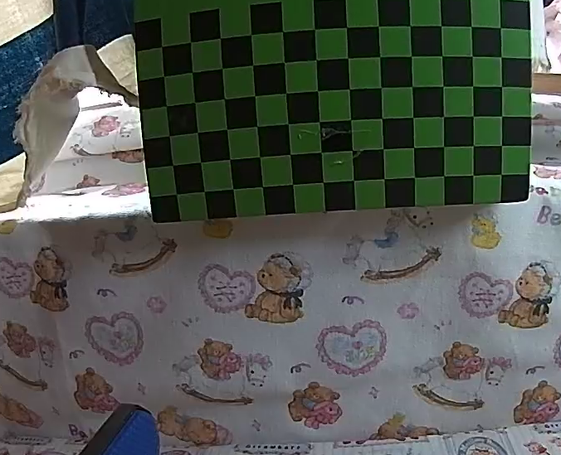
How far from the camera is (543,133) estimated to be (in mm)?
320

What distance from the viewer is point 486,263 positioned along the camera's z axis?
23.7 cm

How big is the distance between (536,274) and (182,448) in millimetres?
222

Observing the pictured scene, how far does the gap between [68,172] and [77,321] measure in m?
0.138

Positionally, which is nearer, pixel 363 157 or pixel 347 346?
pixel 363 157

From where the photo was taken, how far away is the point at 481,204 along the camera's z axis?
213mm

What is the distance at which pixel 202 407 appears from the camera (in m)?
0.272

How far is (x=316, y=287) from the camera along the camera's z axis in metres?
0.251

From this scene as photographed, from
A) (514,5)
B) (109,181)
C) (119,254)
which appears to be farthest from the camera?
(109,181)

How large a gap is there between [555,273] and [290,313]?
14.0cm

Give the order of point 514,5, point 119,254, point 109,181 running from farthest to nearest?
1. point 109,181
2. point 119,254
3. point 514,5

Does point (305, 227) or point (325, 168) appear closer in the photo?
point (325, 168)

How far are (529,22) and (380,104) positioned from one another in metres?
0.075

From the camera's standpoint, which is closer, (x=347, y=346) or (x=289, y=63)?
(x=289, y=63)

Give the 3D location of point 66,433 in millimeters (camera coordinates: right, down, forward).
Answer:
(-142, 127, 288)

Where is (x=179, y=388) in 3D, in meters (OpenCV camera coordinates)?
(-0.058, 0.087, 0.270)

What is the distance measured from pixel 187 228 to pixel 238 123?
0.211ft

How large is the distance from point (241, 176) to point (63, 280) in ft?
0.407

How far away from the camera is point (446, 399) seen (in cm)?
26.2

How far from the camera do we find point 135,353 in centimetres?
26.9

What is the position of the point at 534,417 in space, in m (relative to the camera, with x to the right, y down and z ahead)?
(0.147, 0.112, 0.258)

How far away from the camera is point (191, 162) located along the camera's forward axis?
219mm

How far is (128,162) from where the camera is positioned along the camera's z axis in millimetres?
352
